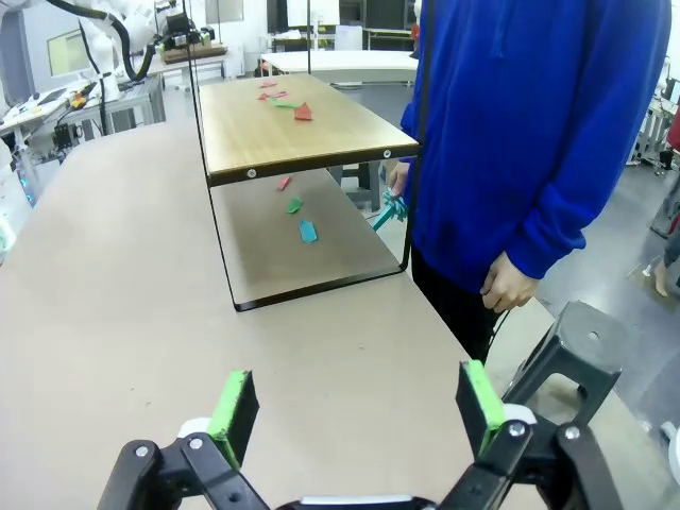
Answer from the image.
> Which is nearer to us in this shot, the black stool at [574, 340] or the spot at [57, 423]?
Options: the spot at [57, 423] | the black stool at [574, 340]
the spot at [57, 423]
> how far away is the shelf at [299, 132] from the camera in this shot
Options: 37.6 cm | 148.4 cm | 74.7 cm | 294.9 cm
37.6 cm
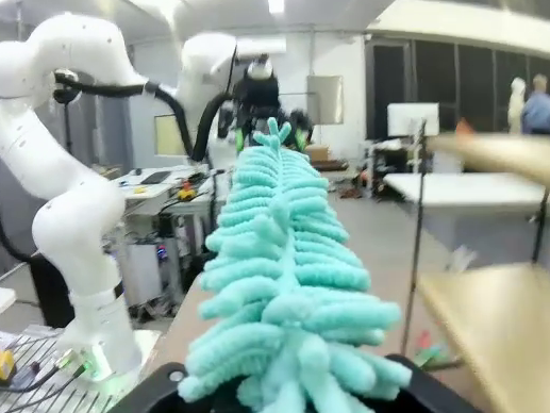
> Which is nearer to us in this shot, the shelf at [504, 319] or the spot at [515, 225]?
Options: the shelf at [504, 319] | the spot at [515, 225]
the shelf at [504, 319]
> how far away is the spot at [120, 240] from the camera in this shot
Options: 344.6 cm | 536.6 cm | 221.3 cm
221.3 cm
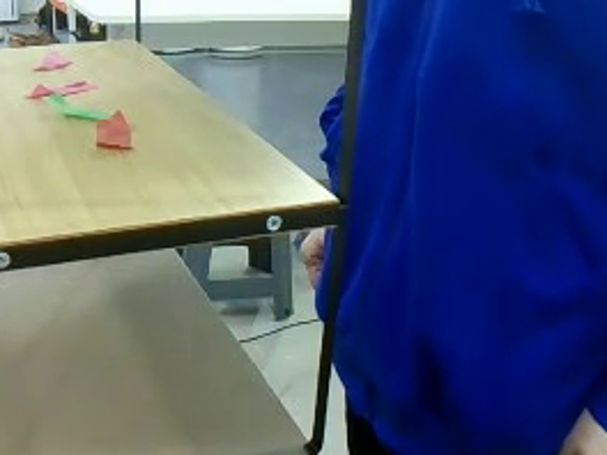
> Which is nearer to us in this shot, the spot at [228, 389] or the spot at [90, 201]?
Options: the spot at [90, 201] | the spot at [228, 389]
the spot at [90, 201]
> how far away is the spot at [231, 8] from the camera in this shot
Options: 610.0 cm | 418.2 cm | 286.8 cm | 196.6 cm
196.6 cm
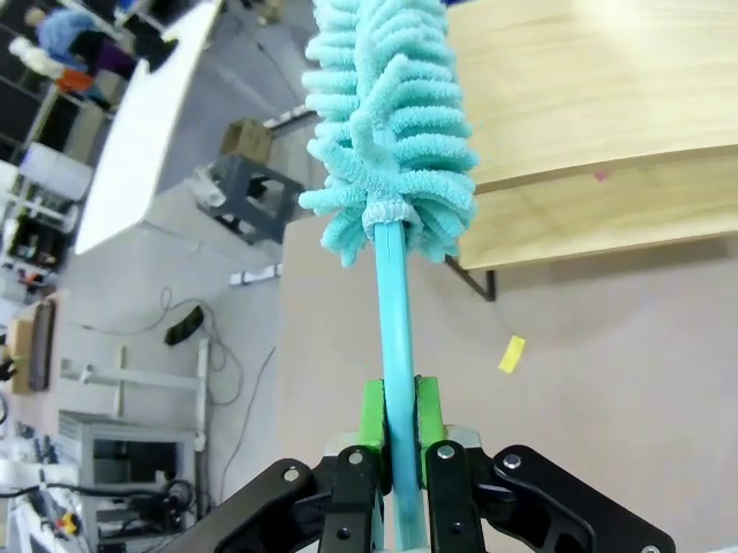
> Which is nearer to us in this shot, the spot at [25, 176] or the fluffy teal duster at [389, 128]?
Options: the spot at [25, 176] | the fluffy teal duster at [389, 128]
the fluffy teal duster at [389, 128]
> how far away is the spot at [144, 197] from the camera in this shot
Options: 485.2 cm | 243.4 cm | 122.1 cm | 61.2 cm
122.1 cm
